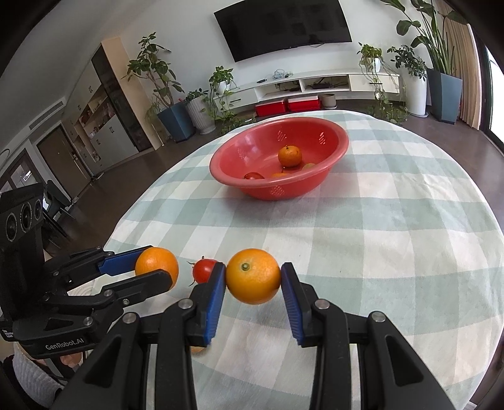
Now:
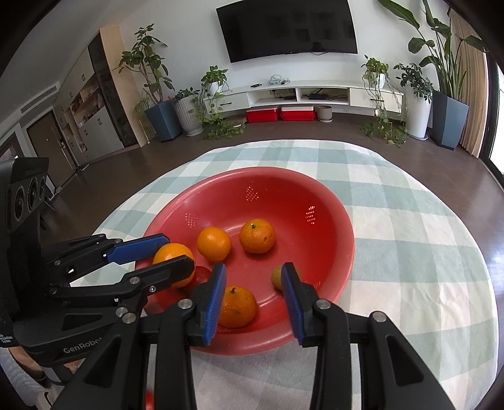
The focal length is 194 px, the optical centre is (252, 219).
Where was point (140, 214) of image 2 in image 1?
[191, 169]
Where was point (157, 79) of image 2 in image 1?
[166, 83]
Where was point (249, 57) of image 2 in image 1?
[252, 55]
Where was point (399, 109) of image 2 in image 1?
[397, 90]
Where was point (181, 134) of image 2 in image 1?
[194, 133]
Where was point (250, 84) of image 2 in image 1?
[256, 80]
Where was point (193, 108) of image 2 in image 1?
[204, 108]
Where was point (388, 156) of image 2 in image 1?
hidden
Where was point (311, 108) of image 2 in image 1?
[316, 97]
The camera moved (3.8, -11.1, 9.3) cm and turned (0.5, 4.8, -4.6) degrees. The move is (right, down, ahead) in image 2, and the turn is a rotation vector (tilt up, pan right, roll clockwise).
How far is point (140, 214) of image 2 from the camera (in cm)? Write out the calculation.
Match in image 1: (191, 169)
Lens distortion: too large to triangulate
Depth ≈ 30.1 cm
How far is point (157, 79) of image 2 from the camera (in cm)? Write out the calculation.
Match in image 1: (166, 83)
Lens distortion: too large to triangulate
Depth ≈ 172.1 cm
